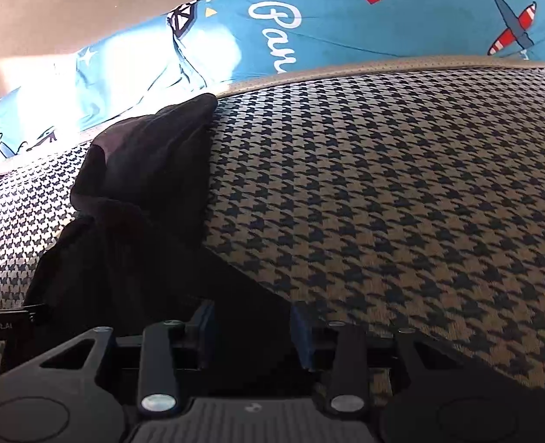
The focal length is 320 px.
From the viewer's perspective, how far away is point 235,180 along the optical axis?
0.326m

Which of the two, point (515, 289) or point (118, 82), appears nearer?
point (515, 289)

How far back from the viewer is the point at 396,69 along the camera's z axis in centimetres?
45.5

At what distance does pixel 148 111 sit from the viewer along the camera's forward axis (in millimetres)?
526

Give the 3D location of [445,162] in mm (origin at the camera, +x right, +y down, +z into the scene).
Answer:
(171, -59, 281)

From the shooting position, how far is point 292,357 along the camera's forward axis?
0.526 ft

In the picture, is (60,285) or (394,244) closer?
(394,244)

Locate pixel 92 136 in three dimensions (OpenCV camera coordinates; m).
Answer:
(-0.340, -0.166, 0.528)

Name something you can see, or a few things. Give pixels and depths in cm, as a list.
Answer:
- blue sheet (336, 33): 46.5 cm
- cover (401, 193): 26.2 cm

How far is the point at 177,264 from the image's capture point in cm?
23.2

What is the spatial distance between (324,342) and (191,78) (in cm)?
53.2

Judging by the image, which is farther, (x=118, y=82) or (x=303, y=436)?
(x=118, y=82)

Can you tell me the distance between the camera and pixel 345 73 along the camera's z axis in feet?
1.530

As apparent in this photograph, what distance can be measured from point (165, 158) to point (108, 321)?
21.6cm

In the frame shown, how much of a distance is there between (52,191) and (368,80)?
52.1cm

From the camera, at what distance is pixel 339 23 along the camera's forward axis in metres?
0.457

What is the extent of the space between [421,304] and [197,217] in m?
0.202

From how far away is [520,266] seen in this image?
17.8 centimetres
